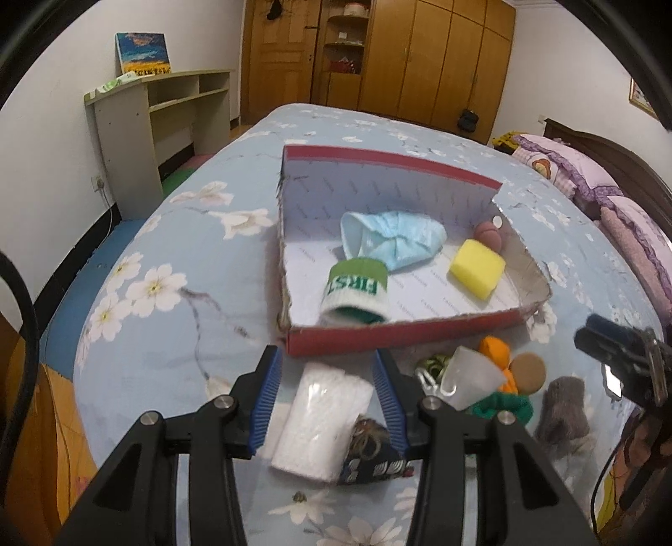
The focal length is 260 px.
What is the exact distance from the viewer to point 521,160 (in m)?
1.073

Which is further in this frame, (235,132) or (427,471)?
(235,132)

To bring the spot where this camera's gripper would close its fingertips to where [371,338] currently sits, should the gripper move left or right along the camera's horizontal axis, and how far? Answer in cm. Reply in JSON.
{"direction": "right", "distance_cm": 3.2}

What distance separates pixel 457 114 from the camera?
2.088m

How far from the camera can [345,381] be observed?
0.167 meters

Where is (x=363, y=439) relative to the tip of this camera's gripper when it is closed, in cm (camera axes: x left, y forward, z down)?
(-2.3, 0.1, 5.5)

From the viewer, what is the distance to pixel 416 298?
231mm

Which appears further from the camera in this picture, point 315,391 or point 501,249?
point 501,249

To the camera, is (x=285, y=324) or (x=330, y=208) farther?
(x=330, y=208)

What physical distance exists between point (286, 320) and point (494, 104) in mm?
3344

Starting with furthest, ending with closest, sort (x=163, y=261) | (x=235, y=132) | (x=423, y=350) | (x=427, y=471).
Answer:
(x=235, y=132) → (x=163, y=261) → (x=423, y=350) → (x=427, y=471)

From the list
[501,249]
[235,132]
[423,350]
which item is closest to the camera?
[423,350]

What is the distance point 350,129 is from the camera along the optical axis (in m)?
0.679

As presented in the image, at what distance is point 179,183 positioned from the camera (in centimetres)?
144.6

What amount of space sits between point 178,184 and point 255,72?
2.109 m

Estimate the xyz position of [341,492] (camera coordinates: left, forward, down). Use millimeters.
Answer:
(-11, 129, 134)

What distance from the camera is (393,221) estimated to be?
0.255 m

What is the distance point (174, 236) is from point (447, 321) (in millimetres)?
283

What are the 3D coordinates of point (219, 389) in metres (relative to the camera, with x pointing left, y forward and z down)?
(0.073, 0.158, 0.071)

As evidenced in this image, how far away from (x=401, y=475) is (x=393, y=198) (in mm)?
269

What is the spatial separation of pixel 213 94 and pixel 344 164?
2.010 meters

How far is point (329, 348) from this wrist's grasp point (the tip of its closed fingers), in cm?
4.9

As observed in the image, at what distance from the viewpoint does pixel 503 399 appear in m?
0.132

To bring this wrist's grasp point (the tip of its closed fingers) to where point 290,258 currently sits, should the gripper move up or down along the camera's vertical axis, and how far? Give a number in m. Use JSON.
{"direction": "up", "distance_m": 0.062}

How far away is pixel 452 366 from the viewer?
0.495ft

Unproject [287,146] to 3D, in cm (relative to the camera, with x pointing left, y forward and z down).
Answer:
(3.4, 20.7, -12.7)

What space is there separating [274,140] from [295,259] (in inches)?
17.11
